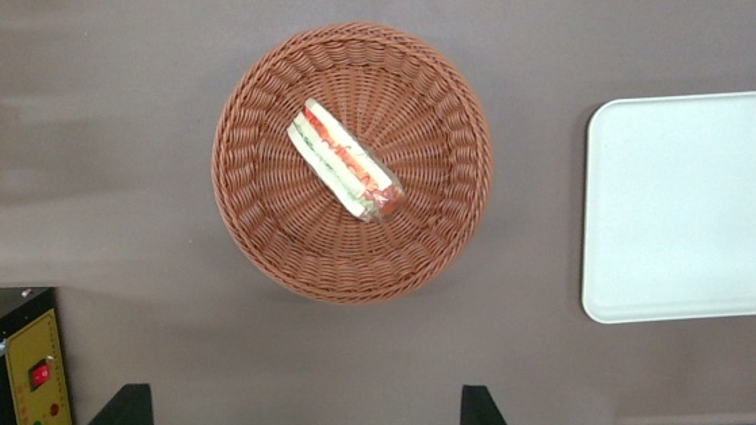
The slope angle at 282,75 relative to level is 58 deg.
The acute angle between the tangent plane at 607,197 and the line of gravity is 90 deg.
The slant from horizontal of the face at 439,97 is 58 deg.
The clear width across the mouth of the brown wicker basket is 27.6 cm.
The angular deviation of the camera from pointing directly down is 11 deg.
